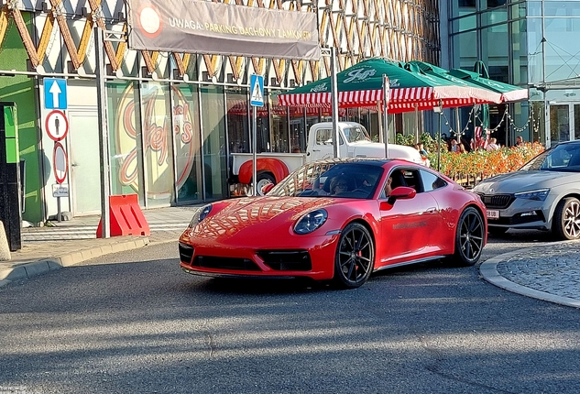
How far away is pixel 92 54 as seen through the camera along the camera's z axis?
63.1 feet

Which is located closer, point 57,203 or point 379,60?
point 57,203

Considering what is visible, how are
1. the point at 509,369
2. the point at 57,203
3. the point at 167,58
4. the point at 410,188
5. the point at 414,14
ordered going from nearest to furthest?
the point at 509,369, the point at 410,188, the point at 57,203, the point at 167,58, the point at 414,14

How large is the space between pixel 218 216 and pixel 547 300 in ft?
10.8

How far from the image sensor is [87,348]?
6.13m

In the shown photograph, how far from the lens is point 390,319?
23.1ft

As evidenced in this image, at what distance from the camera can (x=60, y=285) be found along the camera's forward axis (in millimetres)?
9428

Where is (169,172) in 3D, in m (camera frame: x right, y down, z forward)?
(-3.03, -0.61, 21.70)

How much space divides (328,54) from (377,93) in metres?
1.65

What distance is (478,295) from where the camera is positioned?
8165 mm

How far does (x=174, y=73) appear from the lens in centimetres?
2211

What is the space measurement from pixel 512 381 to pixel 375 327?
1699mm

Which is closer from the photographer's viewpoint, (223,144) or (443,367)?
(443,367)

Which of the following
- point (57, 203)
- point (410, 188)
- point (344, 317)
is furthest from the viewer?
point (57, 203)

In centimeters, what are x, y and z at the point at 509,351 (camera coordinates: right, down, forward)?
(150, 105, 592)

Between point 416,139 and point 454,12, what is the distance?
2027cm

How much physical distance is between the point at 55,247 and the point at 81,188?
6.27 metres

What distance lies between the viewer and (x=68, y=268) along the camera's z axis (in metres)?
11.1

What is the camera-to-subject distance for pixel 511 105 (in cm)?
4454

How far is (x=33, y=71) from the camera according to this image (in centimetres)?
1748

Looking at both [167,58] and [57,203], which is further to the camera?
[167,58]

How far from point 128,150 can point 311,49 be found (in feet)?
16.3

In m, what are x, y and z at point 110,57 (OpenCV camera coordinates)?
(-4.08, -3.18, 19.72)
